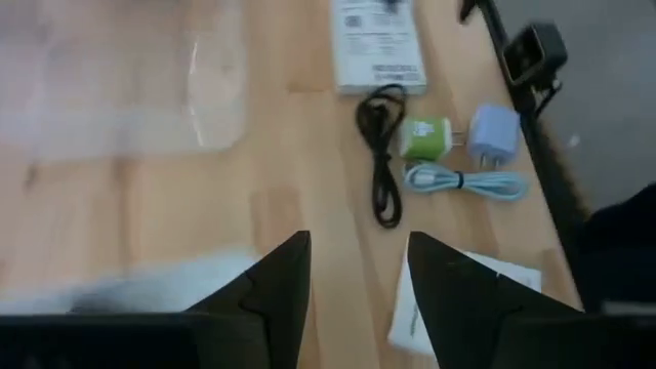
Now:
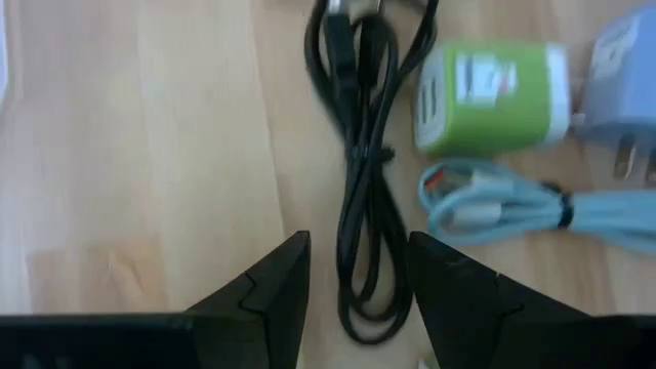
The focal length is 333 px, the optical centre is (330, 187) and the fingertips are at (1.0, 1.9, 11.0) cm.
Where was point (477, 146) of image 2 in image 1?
[421, 152]
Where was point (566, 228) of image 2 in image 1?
[461, 186]
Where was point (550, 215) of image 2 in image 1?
[455, 181]
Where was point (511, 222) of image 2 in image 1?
[439, 183]
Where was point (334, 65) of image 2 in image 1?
[368, 123]
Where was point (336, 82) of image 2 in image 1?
[368, 129]
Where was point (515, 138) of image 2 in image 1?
[433, 148]
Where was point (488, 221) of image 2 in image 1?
[429, 183]
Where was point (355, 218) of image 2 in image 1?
[377, 179]
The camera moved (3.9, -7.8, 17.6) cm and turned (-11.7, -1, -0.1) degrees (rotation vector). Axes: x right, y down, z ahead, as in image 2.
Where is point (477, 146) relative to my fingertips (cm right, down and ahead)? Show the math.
In image 1: (421, 152)
Lens distortion: small
Corrected for the turn = (421, 152) rotated by (11.7, 1, 0.1) degrees = (432, 81)
Shift in y = 81 - 146 = -65 px
Pixels from centre = 81 - 187 = -106 px
Depth = (focal length × move down - pixels from centre × move ahead) / shift = (333 × (-7.8) - (-106) × 17.6) / (-65) = (-2597.4 - (-1865.6)) / (-65) = -731.8 / (-65) = 11.3 cm
Right of the camera = (x - centre x) × depth / focal length = (477 - 330) × 11.3 / 333 = 5.0 cm
Down from the camera = (y - centre y) × depth / focal length = (146 - 187) × 11.3 / 333 = -1.4 cm
From the fingertips = (right, down, depth) - fingertips = (5.0, -1.4, 11.3) - (1.0, 1.9, 11.0) = (4.0, -3.3, 0.3) cm
If I closed now, would that point be between the fingertips? no
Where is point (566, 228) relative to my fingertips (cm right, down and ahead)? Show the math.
In image 1: (461, 186)
Lens distortion: small
Corrected for the turn = (461, 186) rotated by (11.7, 1, 0.1) degrees = (471, 117)
Shift in y = 117 - 228 = -111 px
Pixels from centre = 117 - 187 = -70 px
Depth = (focal length × move down - pixels from centre × move ahead) / shift = (333 × (-7.8) - (-70) × 17.6) / (-111) = (-2597.4 - (-1232)) / (-111) = -1365.4 / (-111) = 12.3 cm
Right of the camera = (x - centre x) × depth / focal length = (566 - 330) × 12.3 / 333 = 8.7 cm
Down from the camera = (y - centre y) × depth / focal length = (228 - 187) × 12.3 / 333 = 1.5 cm
From the fingertips = (right, down, depth) - fingertips = (8.7, 1.5, 12.3) - (1.0, 1.9, 11.0) = (7.7, -0.4, 1.3) cm
If I closed now, would that point be between the fingertips? no
